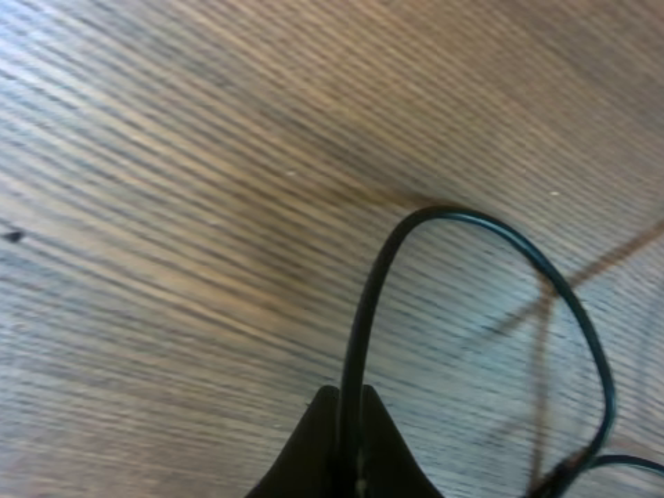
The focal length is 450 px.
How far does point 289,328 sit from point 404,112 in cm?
6.0

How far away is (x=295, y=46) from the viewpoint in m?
0.10

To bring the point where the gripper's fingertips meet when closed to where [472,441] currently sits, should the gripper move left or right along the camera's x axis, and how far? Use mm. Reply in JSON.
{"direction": "right", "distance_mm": 41}

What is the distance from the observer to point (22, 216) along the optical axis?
0.09 meters

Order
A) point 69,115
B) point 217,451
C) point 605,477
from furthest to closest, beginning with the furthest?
point 605,477 → point 217,451 → point 69,115

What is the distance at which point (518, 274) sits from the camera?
12.8 cm

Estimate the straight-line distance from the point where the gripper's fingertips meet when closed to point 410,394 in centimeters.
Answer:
3.9

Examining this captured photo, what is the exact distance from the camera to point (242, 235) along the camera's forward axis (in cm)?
10.6

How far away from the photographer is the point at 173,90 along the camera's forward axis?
95 mm

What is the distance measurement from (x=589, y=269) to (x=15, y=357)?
153mm

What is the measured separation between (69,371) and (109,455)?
0.080ft

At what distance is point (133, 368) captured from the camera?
0.11 m

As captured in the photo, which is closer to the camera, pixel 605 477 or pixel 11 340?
pixel 11 340

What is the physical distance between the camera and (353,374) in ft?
0.38

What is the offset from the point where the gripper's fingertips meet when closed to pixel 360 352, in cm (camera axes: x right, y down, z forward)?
(0.5, -0.7, 2.2)

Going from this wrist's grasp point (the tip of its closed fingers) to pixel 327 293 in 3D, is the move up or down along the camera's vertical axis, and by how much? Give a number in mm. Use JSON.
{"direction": "up", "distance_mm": 23}

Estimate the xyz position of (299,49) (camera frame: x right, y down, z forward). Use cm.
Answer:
(-0.7, -4.4, 9.9)

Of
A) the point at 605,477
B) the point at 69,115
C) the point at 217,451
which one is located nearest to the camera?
the point at 69,115

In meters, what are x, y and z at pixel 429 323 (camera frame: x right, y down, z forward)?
(0.027, 0.021, 0.124)

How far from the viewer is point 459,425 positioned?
0.443ft

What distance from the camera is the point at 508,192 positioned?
121 millimetres

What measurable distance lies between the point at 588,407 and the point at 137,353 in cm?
14.1

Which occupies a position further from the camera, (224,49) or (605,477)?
(605,477)

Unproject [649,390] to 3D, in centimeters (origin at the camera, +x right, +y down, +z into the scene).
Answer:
(11.3, 5.0, 15.3)

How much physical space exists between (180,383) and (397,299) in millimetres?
59

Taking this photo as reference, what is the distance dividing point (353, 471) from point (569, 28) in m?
0.12
